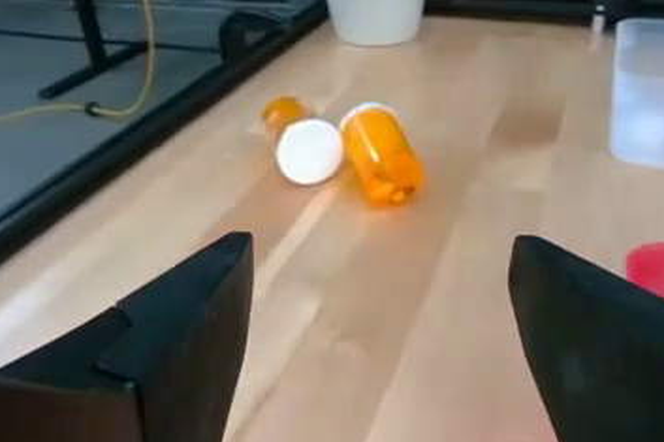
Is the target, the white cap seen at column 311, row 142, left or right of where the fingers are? left
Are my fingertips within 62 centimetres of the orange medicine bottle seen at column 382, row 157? Yep.
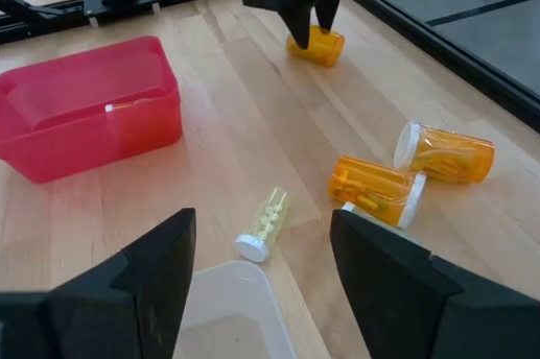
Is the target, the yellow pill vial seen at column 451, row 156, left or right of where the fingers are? right
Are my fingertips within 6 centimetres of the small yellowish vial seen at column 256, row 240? Nope.
